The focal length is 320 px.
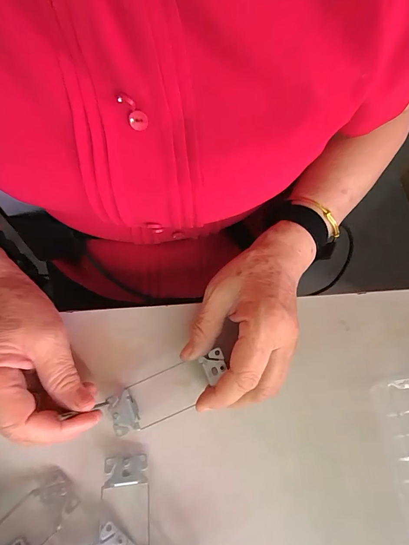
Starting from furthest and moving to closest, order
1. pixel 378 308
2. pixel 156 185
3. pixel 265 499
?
pixel 378 308 → pixel 265 499 → pixel 156 185

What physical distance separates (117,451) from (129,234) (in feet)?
0.616

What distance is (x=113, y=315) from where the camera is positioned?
304mm

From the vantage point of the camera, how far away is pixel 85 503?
0.249m

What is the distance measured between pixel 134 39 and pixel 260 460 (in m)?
0.309

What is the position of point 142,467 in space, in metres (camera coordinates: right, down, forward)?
(-0.049, 0.156, 0.254)

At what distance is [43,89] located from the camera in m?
0.188

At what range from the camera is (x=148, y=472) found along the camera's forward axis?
0.838ft

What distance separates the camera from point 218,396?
236mm

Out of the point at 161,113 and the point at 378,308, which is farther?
the point at 378,308

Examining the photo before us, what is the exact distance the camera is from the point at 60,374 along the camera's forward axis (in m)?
0.236

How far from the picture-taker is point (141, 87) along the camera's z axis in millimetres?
191

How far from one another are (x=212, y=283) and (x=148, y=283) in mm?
132

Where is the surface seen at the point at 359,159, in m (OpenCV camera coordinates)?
(0.153, -0.111, 0.314)

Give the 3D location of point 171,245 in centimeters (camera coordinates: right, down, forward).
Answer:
(-3.6, -2.9, 35.0)

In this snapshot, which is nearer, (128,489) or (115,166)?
(115,166)

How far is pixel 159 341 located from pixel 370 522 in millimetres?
213

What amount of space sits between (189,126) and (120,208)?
0.078 m

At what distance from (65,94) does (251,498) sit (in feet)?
1.045

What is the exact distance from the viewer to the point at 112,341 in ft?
0.972

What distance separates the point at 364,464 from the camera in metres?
0.245

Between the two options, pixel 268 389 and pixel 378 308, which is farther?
pixel 378 308

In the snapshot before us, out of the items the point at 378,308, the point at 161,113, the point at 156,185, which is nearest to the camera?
the point at 161,113
